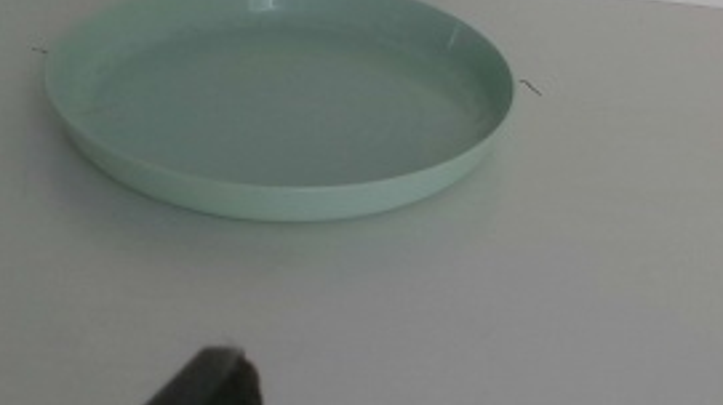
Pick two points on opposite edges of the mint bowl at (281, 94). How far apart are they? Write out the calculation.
True span ≈ 17.9 cm
Opposite edges: (49, 99), (513, 99)
Apparent span = 513 - 49 = 464 px
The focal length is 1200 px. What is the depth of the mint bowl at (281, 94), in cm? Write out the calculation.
Distance from the camera = focal length * true span / apparent span = 1200 * 17.9 / 464 = 46.3 cm
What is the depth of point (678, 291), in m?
0.411
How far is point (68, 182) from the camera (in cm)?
43.3
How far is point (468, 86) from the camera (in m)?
0.515
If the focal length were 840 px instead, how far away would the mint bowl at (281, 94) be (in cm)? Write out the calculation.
Distance from the camera = focal length * true span / apparent span = 840 * 17.9 / 464 = 32.4 cm
